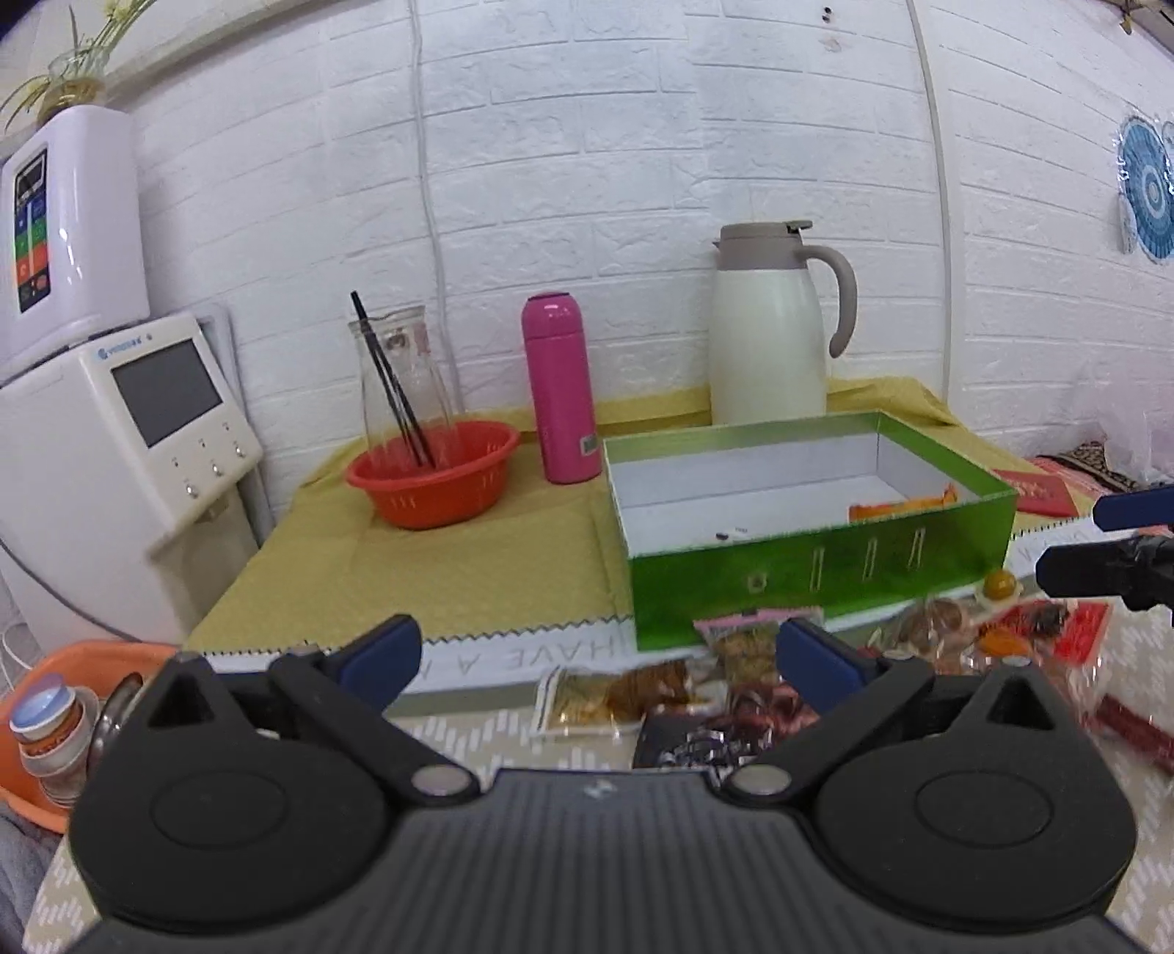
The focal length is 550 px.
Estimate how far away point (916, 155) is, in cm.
55.4
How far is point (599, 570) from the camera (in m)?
0.415
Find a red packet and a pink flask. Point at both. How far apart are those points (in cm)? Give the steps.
Red packet: pixel (1045, 494), depth ≈ 41.8 cm
Pink flask: pixel (552, 323), depth ≈ 52.8 cm
Offset across the image ≈ 52.4 cm
Depth offset = 52.8 - 41.8 = 11.0 cm
Straight-line distance = √(offset across the image² + depth offset²) = √(52.4² + 11.0²) = 53.5 cm
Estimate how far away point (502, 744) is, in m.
0.263
